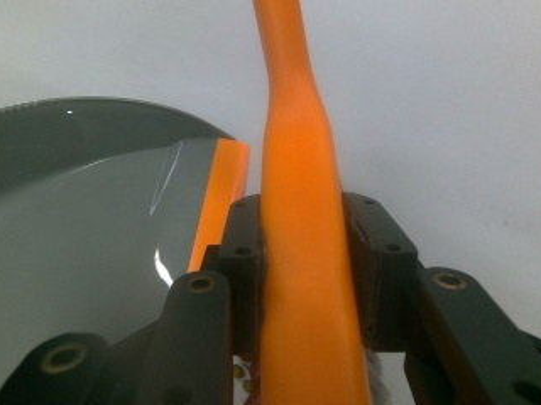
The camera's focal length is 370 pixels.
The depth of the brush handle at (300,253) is 3.3 in.
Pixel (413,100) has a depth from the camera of 8.2 in.
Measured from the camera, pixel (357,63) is 9.0 in away.
